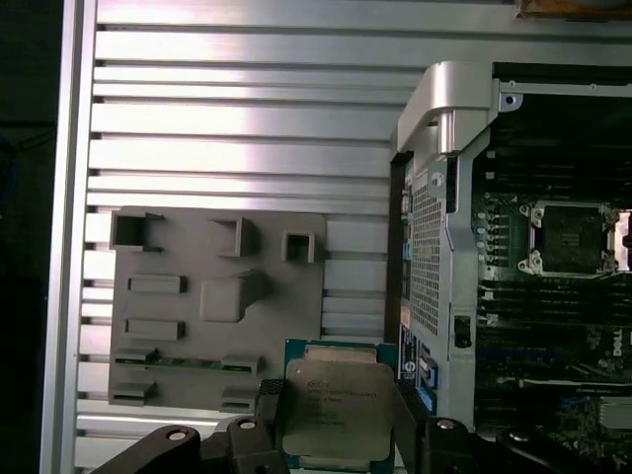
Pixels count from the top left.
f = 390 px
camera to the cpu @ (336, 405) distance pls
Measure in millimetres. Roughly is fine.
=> 152
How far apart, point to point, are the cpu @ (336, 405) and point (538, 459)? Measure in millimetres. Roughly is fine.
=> 73
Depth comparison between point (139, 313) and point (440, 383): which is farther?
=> point (139, 313)
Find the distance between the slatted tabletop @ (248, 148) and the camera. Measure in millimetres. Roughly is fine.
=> 417
